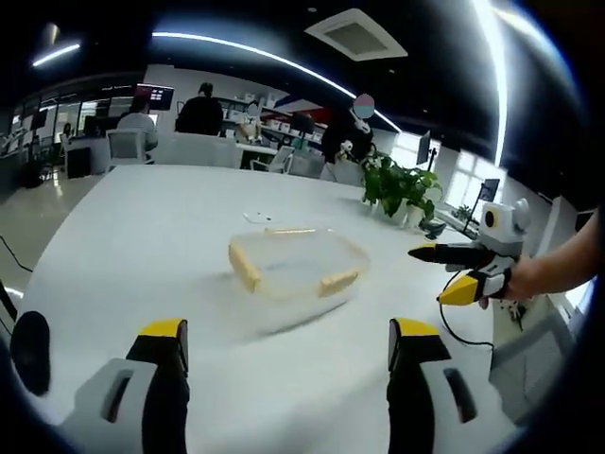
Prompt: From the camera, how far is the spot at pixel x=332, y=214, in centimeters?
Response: 67.0

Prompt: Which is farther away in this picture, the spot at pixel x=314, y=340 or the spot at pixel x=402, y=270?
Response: spot at pixel x=402, y=270

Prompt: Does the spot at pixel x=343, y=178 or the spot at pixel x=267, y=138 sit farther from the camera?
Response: spot at pixel x=267, y=138

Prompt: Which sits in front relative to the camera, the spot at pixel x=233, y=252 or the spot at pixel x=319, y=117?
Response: spot at pixel x=233, y=252

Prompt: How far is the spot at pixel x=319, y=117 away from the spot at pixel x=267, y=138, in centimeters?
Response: 166.9

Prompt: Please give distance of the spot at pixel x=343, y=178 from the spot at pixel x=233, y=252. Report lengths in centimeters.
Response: 140.9

